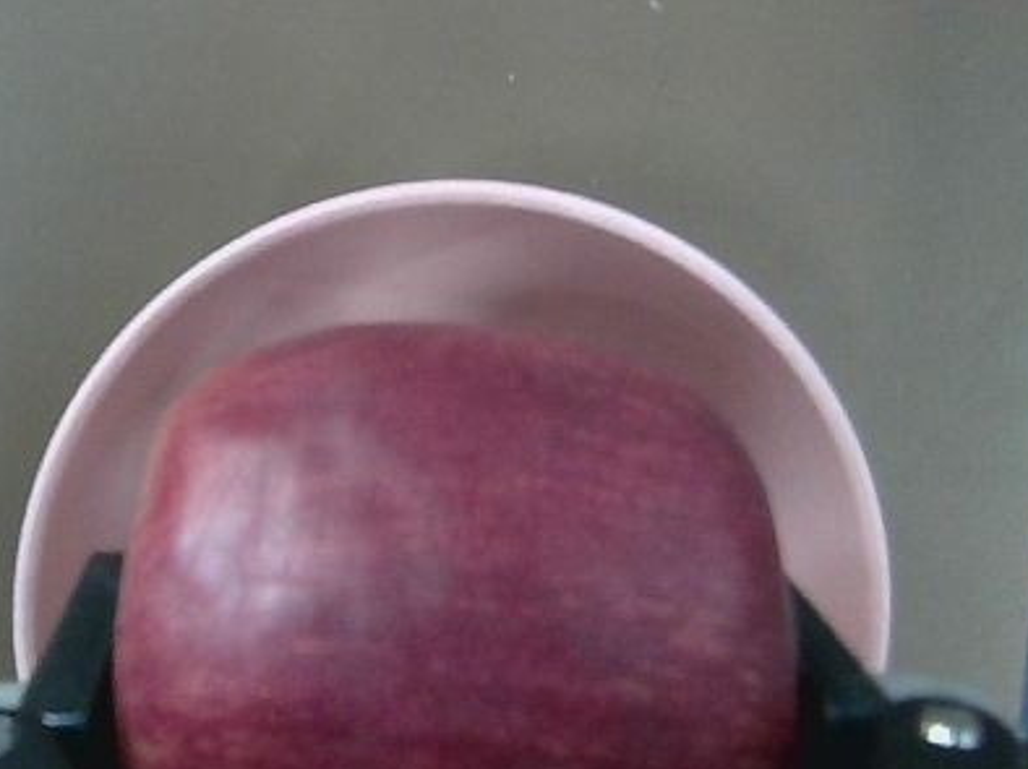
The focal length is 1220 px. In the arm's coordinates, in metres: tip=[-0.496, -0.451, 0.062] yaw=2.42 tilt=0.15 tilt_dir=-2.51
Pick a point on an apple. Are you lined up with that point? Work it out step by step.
Apple: at (450, 600)
Where the gripper would land: (422, 617)
Offset right in the image ~ -0.001 m
Offset up in the image ~ 0.015 m
Image right, in the arm's axes = (cos(yaw), sin(yaw)) = (cos(2.42), sin(2.42)) = (-0.751, 0.661)
Image up, in the arm's axes = (-sin(yaw), cos(yaw)) = (-0.661, -0.751)
Move = offset right * image right + offset up * image up = -0.001 * (-0.751, 0.661) + 0.015 * (-0.661, -0.751) = (-0.009, -0.012) m
New position = tip + move = (-0.496, -0.451) + (-0.009, -0.012) = (-0.505, -0.463) m
Length of the move = sqrt((-0.009)**2 + (-0.012)**2) = 0.015 m
Lined up (within 0.02 m)? 0.015 < 0.02, so yes
